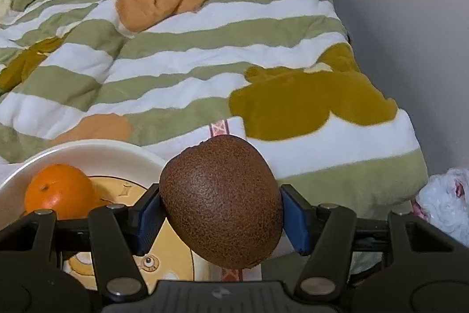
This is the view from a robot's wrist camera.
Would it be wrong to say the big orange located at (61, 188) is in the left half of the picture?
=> No.
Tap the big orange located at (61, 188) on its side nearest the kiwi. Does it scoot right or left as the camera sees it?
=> Left.
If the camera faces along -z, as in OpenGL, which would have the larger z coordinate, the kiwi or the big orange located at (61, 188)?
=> The kiwi.
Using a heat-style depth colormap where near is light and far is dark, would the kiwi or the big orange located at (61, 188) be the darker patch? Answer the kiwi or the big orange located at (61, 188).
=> The big orange.
